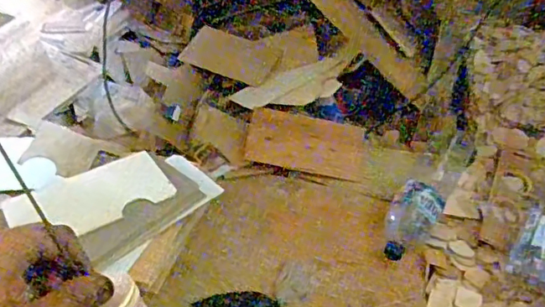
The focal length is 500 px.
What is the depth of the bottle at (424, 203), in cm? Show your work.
Endpoints: (464, 132), (386, 258)
Real span: about 28.0 cm
Span in pixels = sqrt((464 - 386)^2 + (258 - 132)^2) = 148 px
Distance from the camera = focal length * real span / span in pixels = 500 * 28.0 / 148 = 94.6 cm
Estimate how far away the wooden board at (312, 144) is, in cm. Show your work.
Endpoints: (247, 132), (364, 155)
Real span: about 25.9 cm
Span in pixels = sqrt((364 - 247)^2 + (155 - 132)^2) = 119 px
Distance from the camera = focal length * real span / span in pixels = 500 * 25.9 / 119 = 108.8 cm
